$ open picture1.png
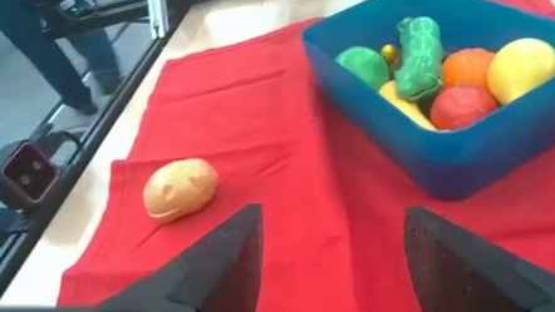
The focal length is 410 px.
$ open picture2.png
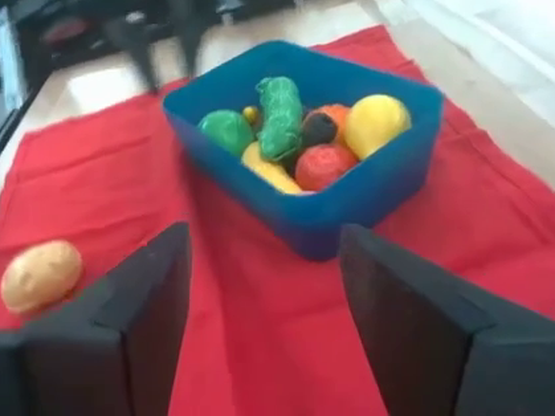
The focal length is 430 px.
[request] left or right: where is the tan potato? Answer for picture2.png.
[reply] Left.
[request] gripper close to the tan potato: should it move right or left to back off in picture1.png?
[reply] Right.
